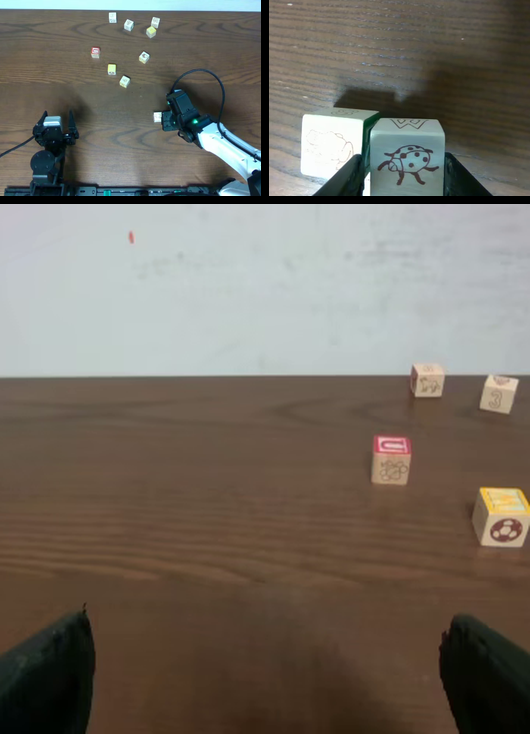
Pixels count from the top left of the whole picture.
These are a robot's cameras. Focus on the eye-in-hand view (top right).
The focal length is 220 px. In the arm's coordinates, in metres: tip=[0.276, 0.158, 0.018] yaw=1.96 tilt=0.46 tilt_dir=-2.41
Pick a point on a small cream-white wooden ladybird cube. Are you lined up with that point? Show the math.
Small cream-white wooden ladybird cube: at (406, 155)
Where the gripper would land: (398, 172)
Error right in the image ≈ 0.005 m
Error up in the image ≈ 0.009 m
Image right, in the arm's axes = (cos(yaw), sin(yaw)) = (cos(1.96), sin(1.96)) = (-0.379, 0.925)
Image up, in the arm's axes = (-sin(yaw), cos(yaw)) = (-0.925, -0.379)
Move = error right × image right + error up × image up = 0.005 × (-0.379, 0.925) + 0.009 × (-0.925, -0.379) = (-0.010, 0.001) m
New position = tip + move = (0.276, 0.158) + (-0.010, 0.001) = (0.266, 0.159) m
Distance to move = √((-0.010)² + 0.001²) = 0.010 m
Lined up (within 0.02 m)? 0.010 < 0.02, so yes
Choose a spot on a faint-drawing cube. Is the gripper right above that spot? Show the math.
Faint-drawing cube: at (331, 143)
Where the gripper would land: (398, 172)
Error right in the image ≈ -0.030 m
Error up in the image ≈ 0.011 m
Image right, in the arm's axes = (cos(yaw), sin(yaw)) = (cos(1.96), sin(1.96)) = (-0.379, 0.925)
Image up, in the arm's axes = (-sin(yaw), cos(yaw)) = (-0.925, -0.379)
Move = error right × image right + error up × image up = -0.030 × (-0.379, 0.925) + 0.011 × (-0.925, -0.379) = (0.001, -0.032) m
New position = tip + move = (0.276, 0.158) + (0.001, -0.032) = (0.277, 0.126) m
Distance to move = √(0.001² + (-0.032)²) = 0.032 m
Lined up (within 0.02 m)? 0.032 ≥ 0.02, so no
